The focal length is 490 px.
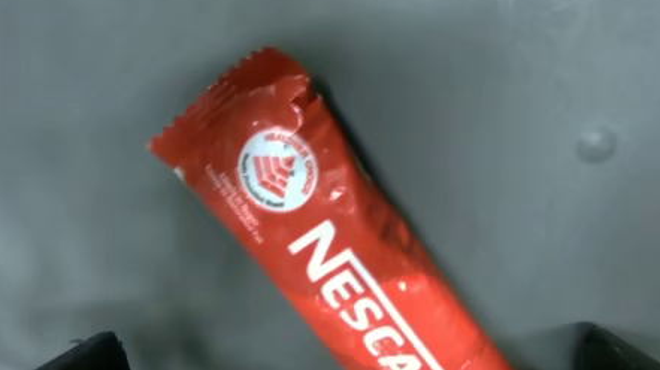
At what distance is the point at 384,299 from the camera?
0.279 ft

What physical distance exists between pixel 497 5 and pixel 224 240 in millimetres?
70

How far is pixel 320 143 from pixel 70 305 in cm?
7.8

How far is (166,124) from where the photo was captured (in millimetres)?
99

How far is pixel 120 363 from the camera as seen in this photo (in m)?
0.09

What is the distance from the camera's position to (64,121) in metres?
0.10

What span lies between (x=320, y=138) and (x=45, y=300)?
8.4 cm

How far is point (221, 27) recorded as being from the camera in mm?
91

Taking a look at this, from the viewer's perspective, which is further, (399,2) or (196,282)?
(196,282)

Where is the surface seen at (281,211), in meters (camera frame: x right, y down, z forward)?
(-0.008, 0.005, 0.085)

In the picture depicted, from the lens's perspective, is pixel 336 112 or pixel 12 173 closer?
pixel 336 112

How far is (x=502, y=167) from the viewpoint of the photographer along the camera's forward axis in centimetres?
8.5

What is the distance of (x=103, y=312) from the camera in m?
0.12

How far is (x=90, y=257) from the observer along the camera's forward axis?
0.370 ft

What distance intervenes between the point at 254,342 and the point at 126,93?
59 mm

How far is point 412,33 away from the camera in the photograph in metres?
0.08

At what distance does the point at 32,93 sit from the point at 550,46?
0.336 ft

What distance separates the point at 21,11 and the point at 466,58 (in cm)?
8.8

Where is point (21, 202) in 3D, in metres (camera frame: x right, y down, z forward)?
(-0.070, 0.004, 0.113)

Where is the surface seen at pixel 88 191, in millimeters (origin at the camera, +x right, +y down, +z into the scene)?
(-53, 1, 108)

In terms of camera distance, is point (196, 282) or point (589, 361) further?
point (196, 282)
